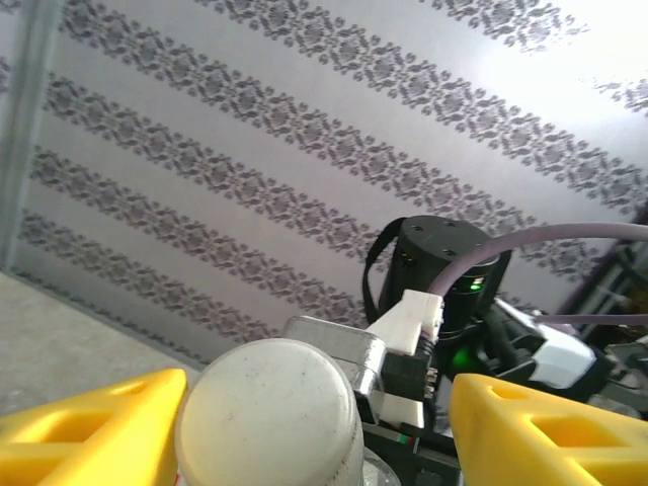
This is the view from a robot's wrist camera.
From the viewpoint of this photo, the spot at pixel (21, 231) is 0.78 m away.
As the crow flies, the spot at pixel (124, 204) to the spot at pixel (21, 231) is 0.24 m.
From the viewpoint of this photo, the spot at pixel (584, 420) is 0.07 m away.
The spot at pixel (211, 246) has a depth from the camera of 0.74 m.
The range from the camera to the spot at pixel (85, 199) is 0.74 m.
